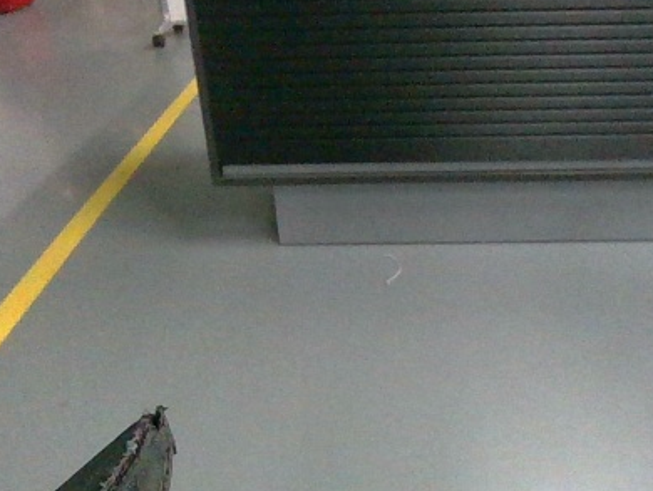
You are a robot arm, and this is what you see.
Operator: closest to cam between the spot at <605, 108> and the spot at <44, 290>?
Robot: The spot at <605, 108>
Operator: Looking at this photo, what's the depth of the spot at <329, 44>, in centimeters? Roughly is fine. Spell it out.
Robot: One hundred nine centimetres
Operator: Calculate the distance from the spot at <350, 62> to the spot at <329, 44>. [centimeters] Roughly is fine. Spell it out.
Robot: Four centimetres
